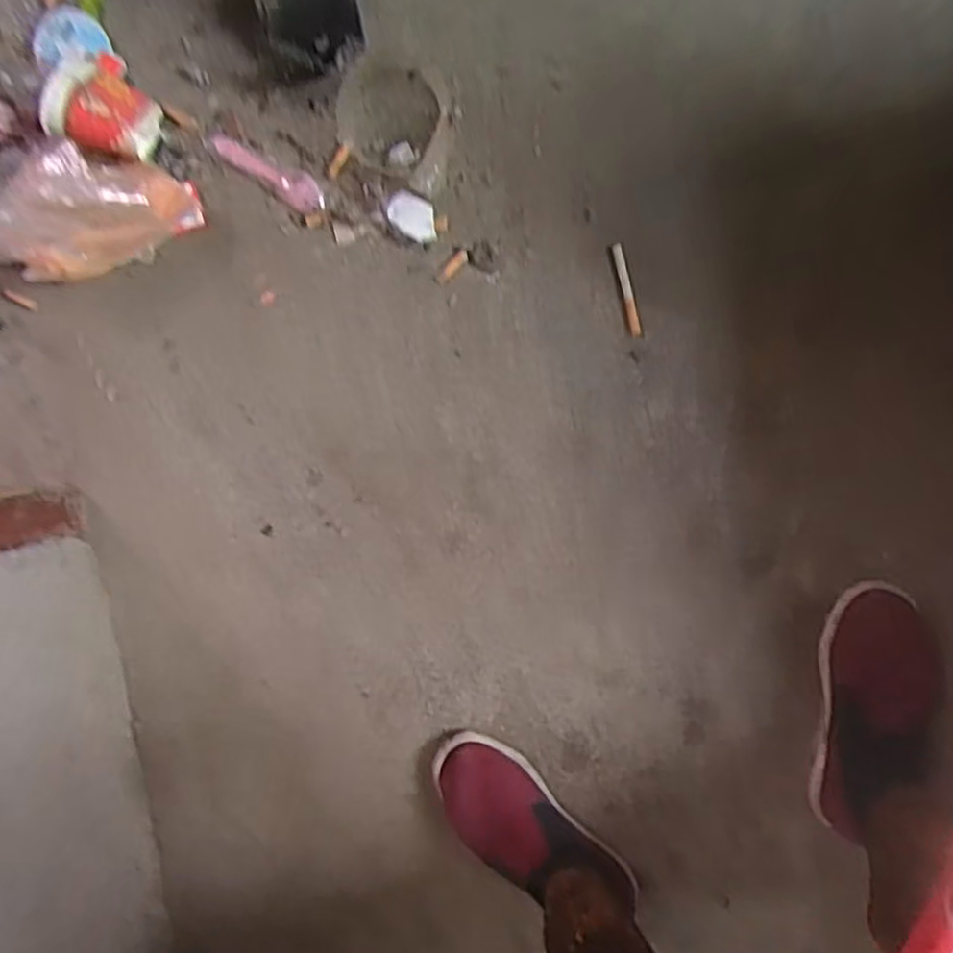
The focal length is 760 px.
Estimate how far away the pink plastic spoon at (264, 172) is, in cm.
69.0
